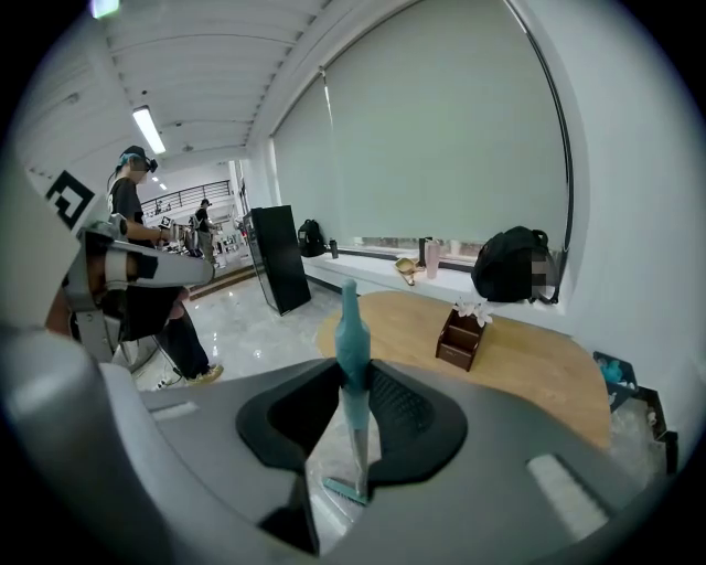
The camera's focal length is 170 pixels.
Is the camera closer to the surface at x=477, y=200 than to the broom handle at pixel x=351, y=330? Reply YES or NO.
NO
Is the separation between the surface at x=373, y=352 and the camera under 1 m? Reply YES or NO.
YES
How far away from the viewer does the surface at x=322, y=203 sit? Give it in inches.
About 72.8 in.
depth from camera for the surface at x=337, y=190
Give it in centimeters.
Roughly 159.5 cm.
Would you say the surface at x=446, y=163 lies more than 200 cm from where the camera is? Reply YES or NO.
NO
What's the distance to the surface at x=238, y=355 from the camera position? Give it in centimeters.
It's about 112.4 cm away.
